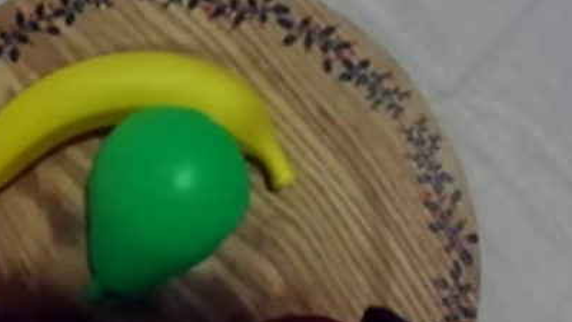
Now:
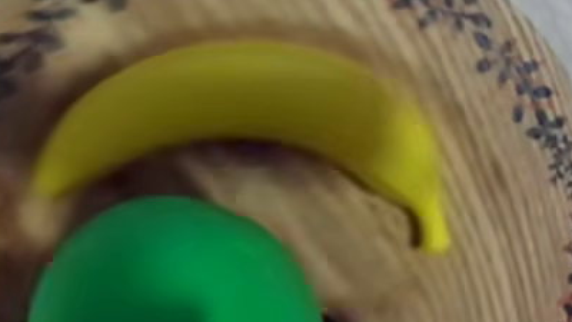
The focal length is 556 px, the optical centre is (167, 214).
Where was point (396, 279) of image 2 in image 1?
[265, 215]
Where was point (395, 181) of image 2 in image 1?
[235, 128]
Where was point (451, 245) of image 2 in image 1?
[300, 177]
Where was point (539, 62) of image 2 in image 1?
[335, 26]
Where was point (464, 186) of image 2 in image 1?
[300, 131]
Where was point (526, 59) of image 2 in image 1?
[323, 26]
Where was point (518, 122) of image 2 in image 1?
[329, 72]
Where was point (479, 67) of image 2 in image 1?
[287, 41]
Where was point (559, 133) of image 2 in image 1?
[367, 71]
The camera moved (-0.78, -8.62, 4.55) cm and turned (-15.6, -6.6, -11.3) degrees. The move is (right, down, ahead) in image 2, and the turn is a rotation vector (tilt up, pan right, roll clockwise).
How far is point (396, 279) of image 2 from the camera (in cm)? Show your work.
In image 1: (265, 215)
Lens distortion: too large to triangulate
Depth by eye ≈ 21.2 cm
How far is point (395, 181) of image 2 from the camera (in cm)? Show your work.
In image 1: (235, 128)
Lens distortion: too large to triangulate
Depth by eye ≈ 19.0 cm
